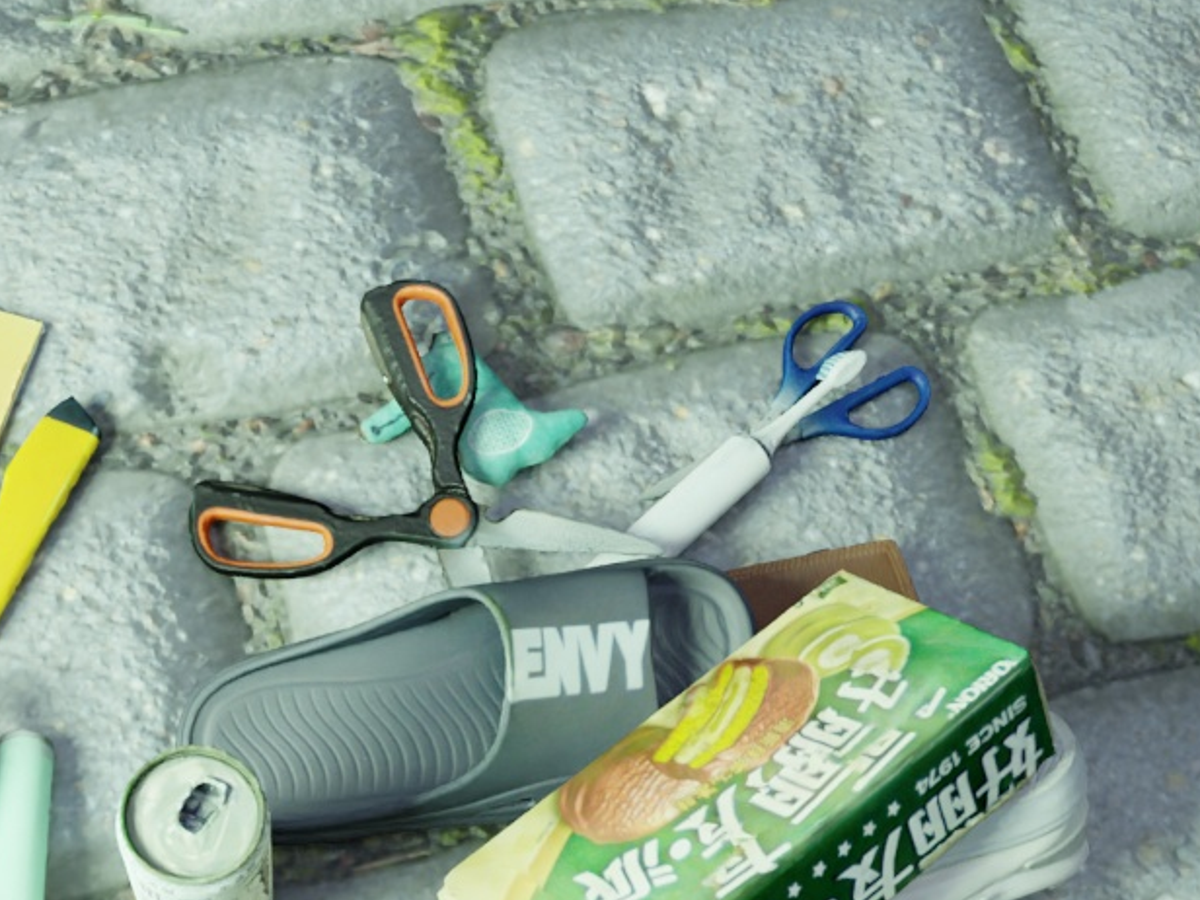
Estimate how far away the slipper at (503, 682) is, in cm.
78.0
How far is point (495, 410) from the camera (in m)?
0.872
